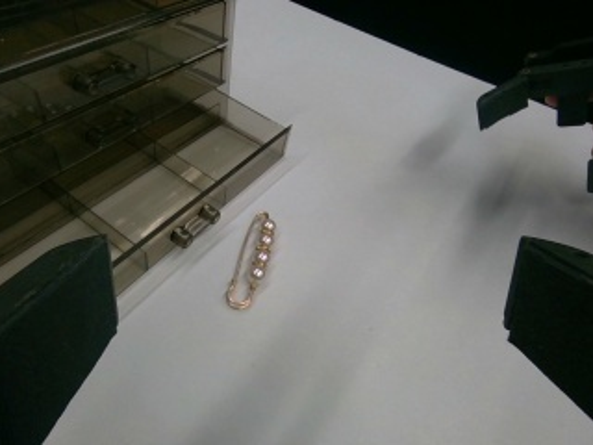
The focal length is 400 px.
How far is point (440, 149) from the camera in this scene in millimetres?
377

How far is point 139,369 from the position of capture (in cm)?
19.6

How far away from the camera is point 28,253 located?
22.3 cm

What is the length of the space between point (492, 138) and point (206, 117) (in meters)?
0.279

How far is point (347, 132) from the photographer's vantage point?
1.201ft

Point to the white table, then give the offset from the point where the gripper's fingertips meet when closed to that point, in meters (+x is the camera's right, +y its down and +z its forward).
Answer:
(401, 306), offset (0.061, 0.045, 0.139)

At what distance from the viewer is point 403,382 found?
22.0cm

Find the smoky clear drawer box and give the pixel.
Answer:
(21,112)

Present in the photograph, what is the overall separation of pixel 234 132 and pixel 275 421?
0.225m

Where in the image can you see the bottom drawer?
(132, 197)

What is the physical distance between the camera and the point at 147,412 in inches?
7.26

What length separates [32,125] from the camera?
0.191 meters

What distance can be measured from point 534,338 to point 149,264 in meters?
0.201

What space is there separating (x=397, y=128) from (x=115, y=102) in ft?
0.838

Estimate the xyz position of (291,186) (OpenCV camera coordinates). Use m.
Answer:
(-0.004, -0.027, 0.306)

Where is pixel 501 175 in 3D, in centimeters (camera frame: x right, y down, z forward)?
(18.1, -4.2, 36.7)

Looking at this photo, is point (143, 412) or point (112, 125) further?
point (112, 125)

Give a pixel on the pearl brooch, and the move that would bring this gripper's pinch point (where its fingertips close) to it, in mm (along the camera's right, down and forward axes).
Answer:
(249, 256), offset (-34, 14, 141)

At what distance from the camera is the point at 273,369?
0.211 metres

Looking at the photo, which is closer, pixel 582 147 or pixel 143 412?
pixel 143 412

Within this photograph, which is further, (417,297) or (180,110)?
(180,110)
